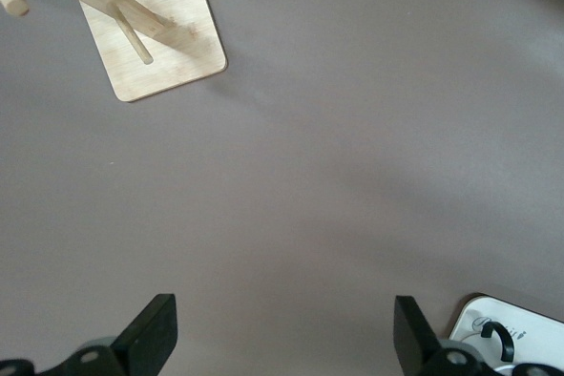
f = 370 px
The gap between the jaw tips and the wooden peg at 20,5 is about 8.0in.
